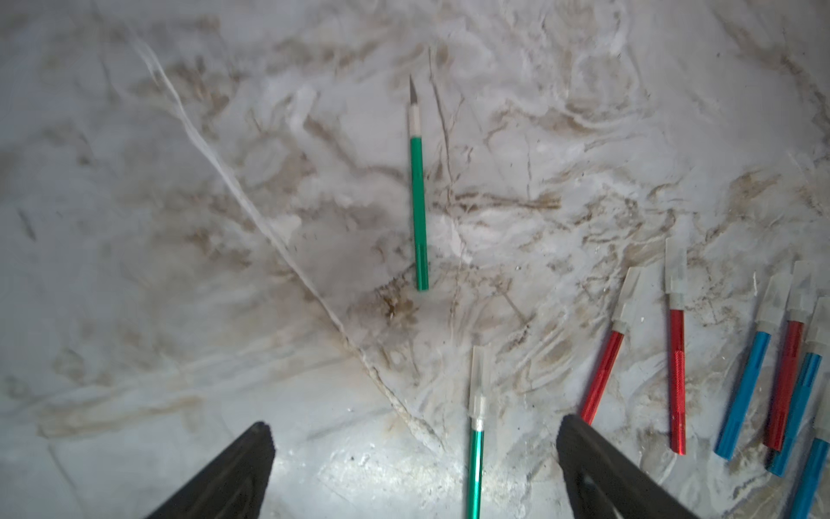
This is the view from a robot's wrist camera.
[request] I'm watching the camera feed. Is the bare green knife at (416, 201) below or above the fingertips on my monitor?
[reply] above
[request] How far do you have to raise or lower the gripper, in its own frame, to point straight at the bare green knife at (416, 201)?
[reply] up by 0.039m
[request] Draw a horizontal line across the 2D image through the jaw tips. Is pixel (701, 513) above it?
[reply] no
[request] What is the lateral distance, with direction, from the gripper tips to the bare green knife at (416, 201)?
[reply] right by 0.004m
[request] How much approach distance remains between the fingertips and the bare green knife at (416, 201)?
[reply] about 0.124m
